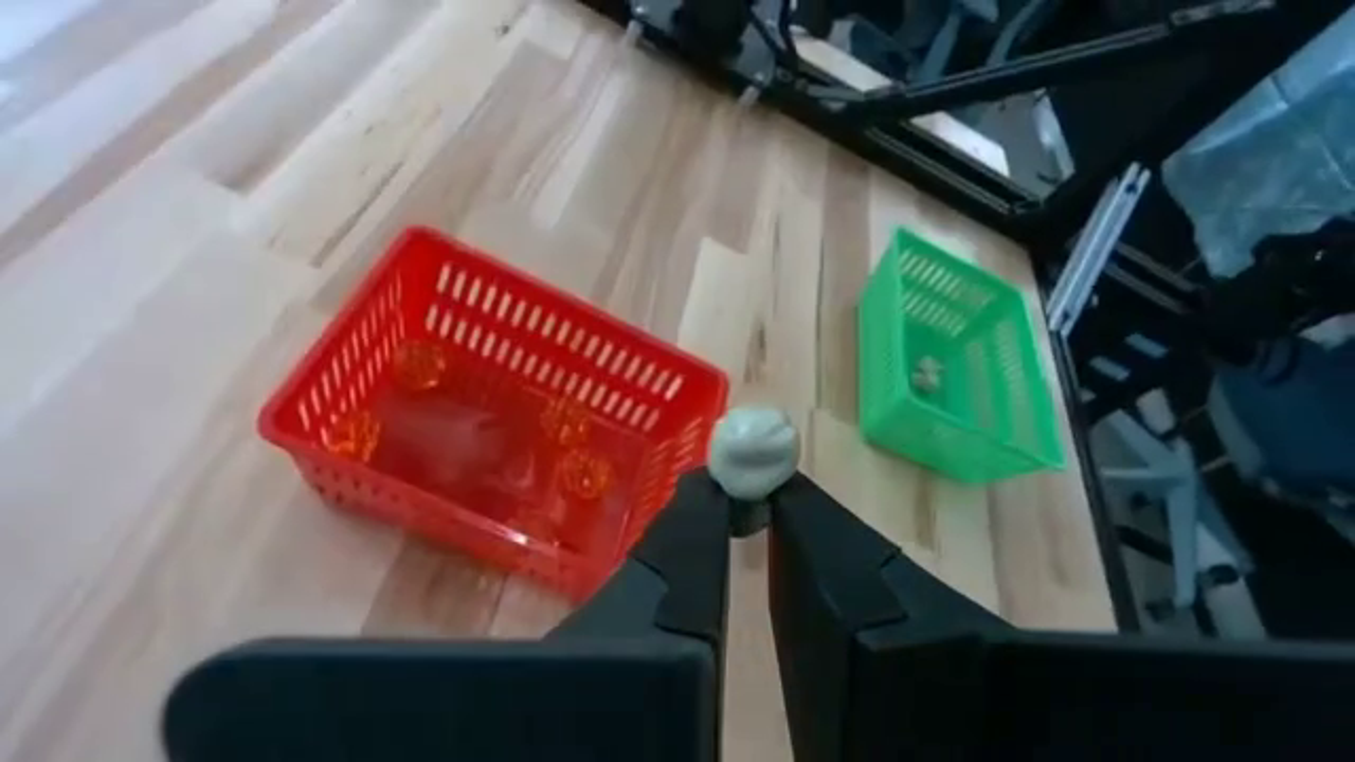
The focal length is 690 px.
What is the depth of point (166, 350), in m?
0.272
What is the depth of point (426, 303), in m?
0.307
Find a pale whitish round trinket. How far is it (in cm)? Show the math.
Position in the image: (754, 449)
Endpoints: (753, 407), (753, 500)
Size in pixels = 500 - 407 = 93 px
Real size ≈ 1.4 cm
Depth = focal length · real size / size in pixels = 690 · 1.4 / 93 = 10.4 cm
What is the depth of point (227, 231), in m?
0.312
